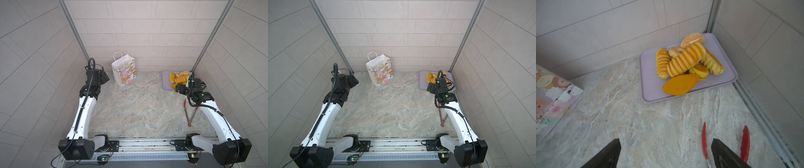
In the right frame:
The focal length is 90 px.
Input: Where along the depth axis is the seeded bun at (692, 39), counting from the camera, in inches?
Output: Around 16.4 inches
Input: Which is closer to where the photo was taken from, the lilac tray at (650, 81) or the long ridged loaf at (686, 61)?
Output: The long ridged loaf
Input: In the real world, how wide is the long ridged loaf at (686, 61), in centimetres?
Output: Around 6.1 centimetres
